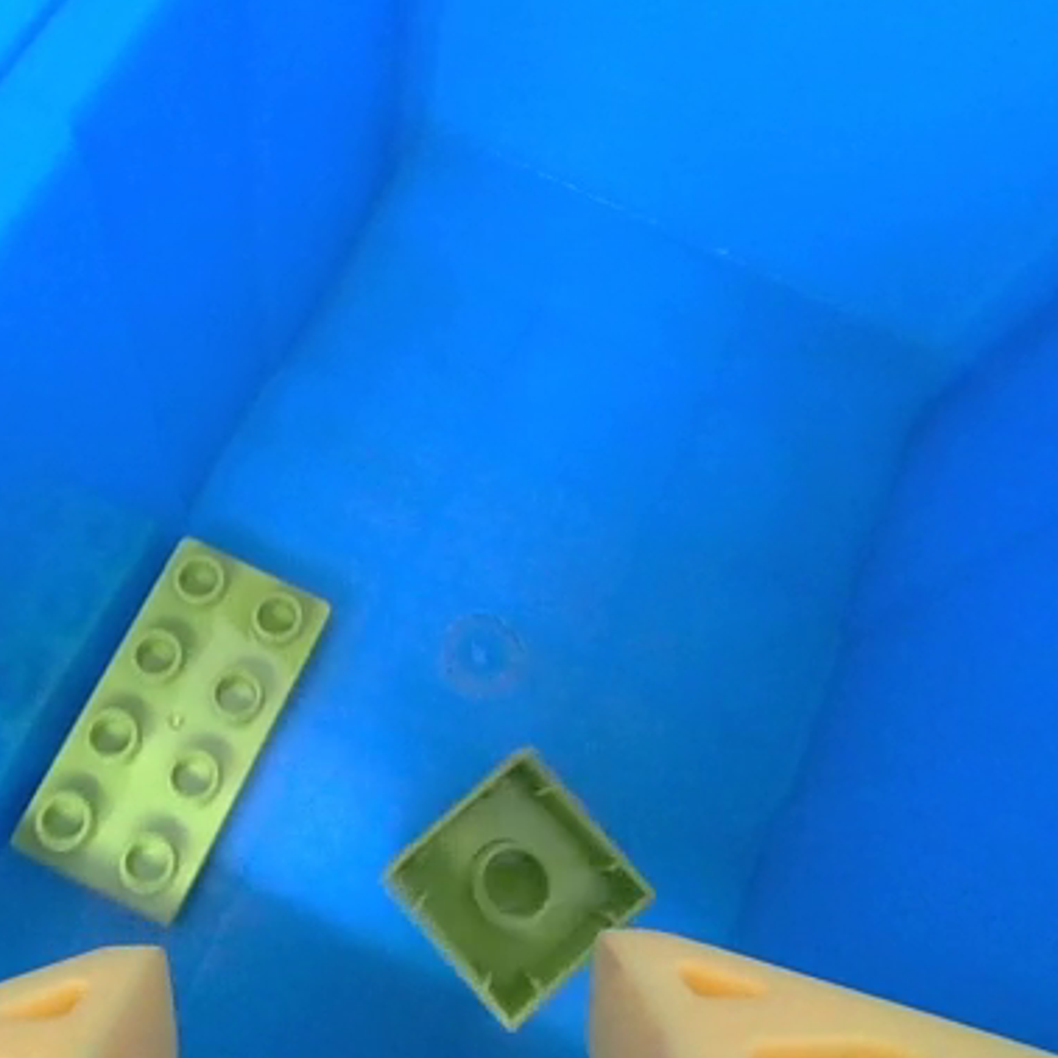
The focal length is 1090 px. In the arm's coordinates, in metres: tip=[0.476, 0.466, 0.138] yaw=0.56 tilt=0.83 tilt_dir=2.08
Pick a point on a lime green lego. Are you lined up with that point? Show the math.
Lime green lego: pixel (127, 813)
Where the gripper would land if it went straight down: (347, 1006)
Gap right in the picture: about -0.038 m
Gap up in the picture: about 0.031 m
Picture right, in the arm's axes = (cos(yaw), sin(yaw)) = (cos(0.56), sin(0.56)) = (0.847, 0.531)
Picture up, in the arm's axes = (-sin(yaw), cos(yaw)) = (-0.531, 0.847)
Move = gap right * picture right + gap up * picture up = -0.038 * (0.847, 0.531) + 0.031 * (-0.531, 0.847) = (-0.049, 0.006) m
Goal = tip + move = (0.476, 0.466) + (-0.049, 0.006) = (0.427, 0.472) m
Length of the move = sqrt((-0.049)^2 + 0.006^2) = 0.049 m
Lined up (within 0.02 m)? 0.049 >= 0.02, so no
